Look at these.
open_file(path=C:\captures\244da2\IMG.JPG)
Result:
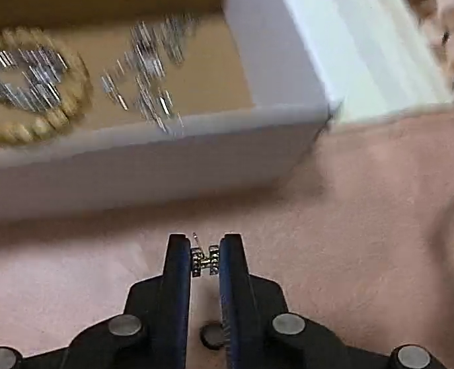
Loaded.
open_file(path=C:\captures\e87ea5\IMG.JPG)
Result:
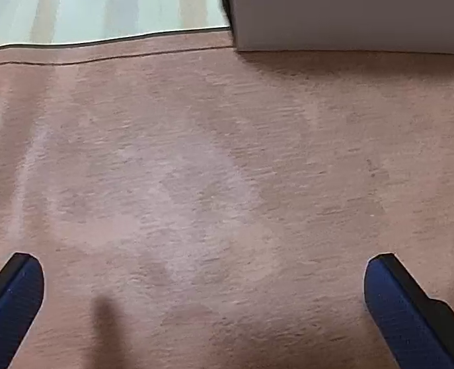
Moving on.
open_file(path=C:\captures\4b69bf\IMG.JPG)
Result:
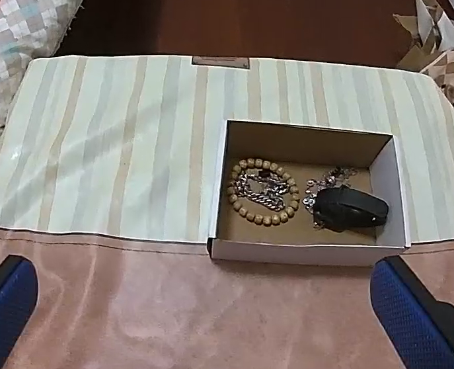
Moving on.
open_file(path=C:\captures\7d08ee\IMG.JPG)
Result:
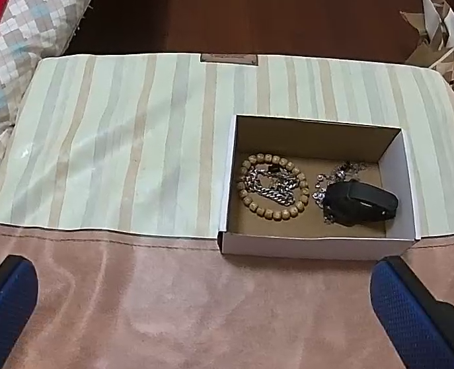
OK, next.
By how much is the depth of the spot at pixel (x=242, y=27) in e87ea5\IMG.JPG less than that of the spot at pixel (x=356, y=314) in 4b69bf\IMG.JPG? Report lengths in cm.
22.0 cm
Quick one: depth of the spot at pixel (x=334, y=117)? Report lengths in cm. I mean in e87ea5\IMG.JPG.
15.8 cm
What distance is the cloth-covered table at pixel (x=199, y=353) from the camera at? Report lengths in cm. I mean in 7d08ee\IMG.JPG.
35.1 cm
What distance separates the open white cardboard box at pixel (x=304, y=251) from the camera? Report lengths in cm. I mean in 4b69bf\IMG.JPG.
34.6 cm
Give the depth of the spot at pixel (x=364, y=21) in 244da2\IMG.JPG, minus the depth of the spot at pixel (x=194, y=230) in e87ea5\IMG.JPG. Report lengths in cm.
10.0 cm
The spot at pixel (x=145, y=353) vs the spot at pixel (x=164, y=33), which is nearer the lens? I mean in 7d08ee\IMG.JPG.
the spot at pixel (x=145, y=353)
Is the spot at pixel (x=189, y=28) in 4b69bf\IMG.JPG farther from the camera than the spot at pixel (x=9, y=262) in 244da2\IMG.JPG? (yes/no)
yes
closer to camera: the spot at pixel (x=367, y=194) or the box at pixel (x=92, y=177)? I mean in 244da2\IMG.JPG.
the box at pixel (x=92, y=177)
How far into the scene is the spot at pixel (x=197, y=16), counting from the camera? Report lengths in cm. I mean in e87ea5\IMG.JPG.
17.8 cm
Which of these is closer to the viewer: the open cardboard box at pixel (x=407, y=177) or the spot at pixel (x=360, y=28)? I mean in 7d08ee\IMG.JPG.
the open cardboard box at pixel (x=407, y=177)
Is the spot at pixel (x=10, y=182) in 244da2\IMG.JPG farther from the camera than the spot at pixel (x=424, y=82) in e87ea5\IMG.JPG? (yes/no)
no
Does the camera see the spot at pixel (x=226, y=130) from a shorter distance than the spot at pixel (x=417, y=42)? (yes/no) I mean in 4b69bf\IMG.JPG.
yes
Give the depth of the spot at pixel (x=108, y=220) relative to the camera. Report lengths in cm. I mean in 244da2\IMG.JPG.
17.7 cm
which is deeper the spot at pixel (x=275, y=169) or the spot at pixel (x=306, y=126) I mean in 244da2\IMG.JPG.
the spot at pixel (x=275, y=169)
